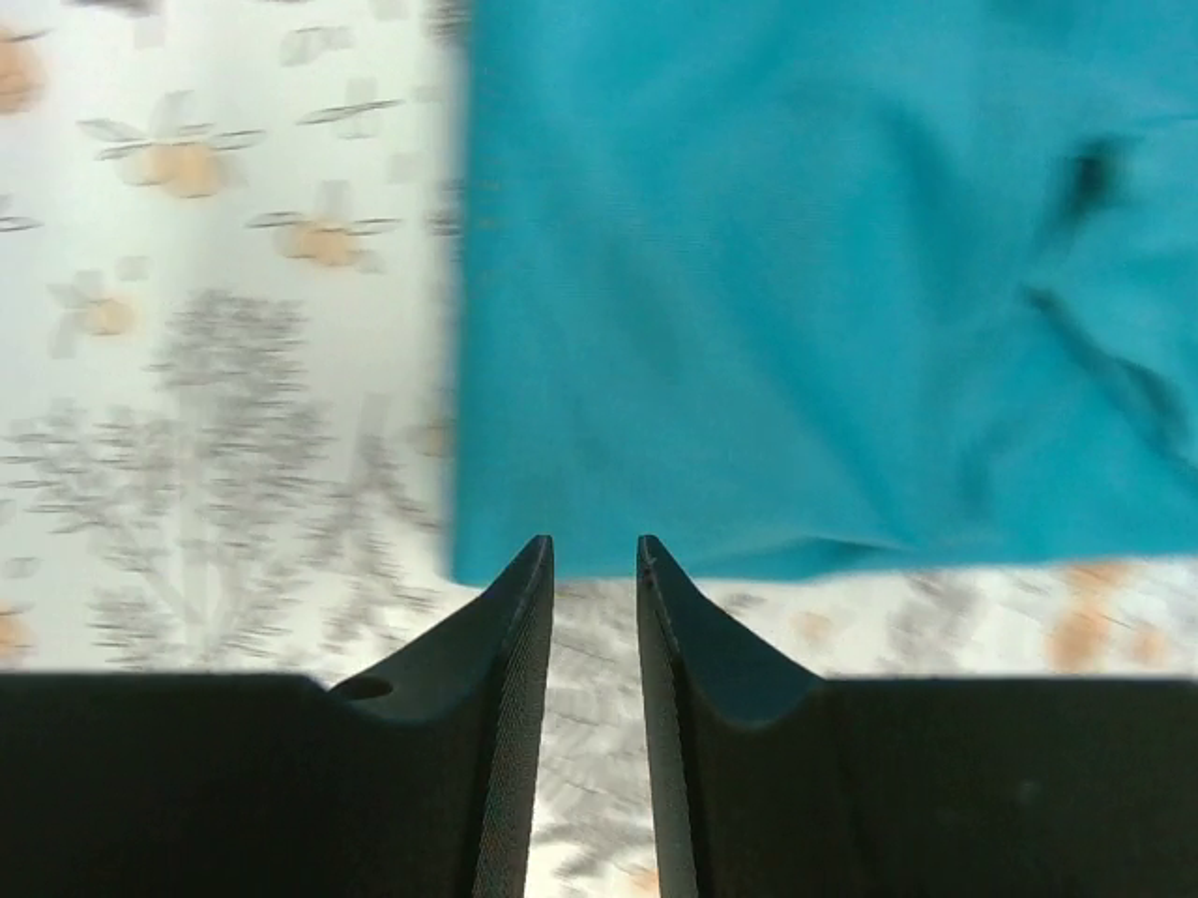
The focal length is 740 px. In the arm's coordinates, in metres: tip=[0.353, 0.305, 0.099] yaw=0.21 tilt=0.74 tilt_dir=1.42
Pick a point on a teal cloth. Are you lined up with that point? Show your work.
Teal cloth: at (833, 275)
Going straight down, the gripper lands at: (527, 483)
Gap right in the image ~ 0.096 m
Gap up in the image ~ 0.059 m
Image right, in the arm's axes = (cos(yaw), sin(yaw)) = (cos(0.21), sin(0.21)) = (0.978, 0.208)
Image up, in the arm's axes = (-sin(yaw), cos(yaw)) = (-0.208, 0.978)
Move = gap right * image right + gap up * image up = 0.096 * (0.978, 0.208) + 0.059 * (-0.208, 0.978) = (0.082, 0.078) m
Target = tip + move = (0.353, 0.305) + (0.082, 0.078) = (0.435, 0.383) m
Length of the move = sqrt(0.082**2 + 0.078**2) = 0.113 m
Lined up (within 0.02 m)? 0.113 >= 0.02, so no
